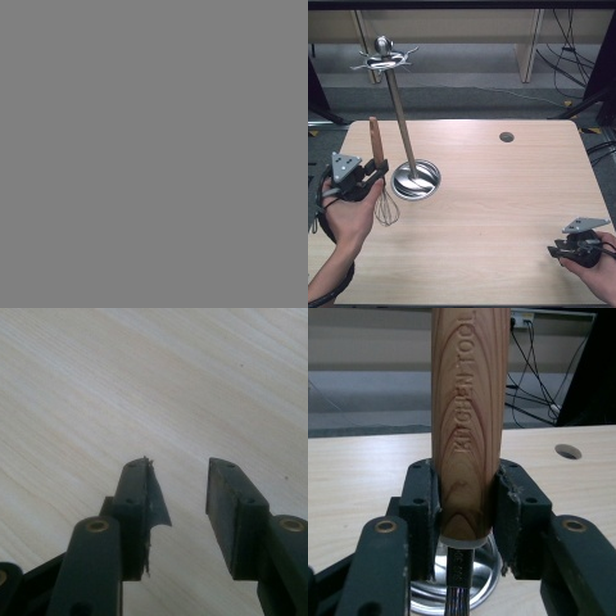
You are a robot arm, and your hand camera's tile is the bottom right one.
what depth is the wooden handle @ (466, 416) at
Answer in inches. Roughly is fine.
3 in from the camera.

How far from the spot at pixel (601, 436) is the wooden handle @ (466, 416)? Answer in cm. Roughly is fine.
They're about 59 cm apart.

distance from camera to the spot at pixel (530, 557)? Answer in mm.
Looks like 82 mm.

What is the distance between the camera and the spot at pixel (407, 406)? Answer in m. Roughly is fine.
I'd say 1.74 m.

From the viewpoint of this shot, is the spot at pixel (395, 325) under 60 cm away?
No

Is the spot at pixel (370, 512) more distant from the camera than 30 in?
No

